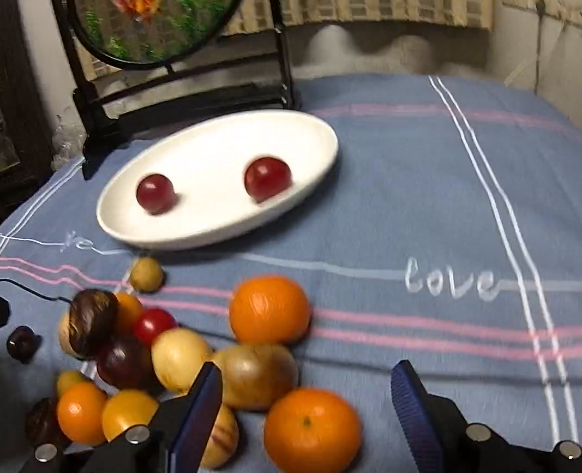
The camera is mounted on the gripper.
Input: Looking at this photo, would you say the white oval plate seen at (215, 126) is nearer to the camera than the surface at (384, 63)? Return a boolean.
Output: True
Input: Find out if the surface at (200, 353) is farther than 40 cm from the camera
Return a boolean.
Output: False
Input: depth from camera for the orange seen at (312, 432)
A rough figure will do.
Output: The depth at the orange seen at (312, 432) is 12 cm.
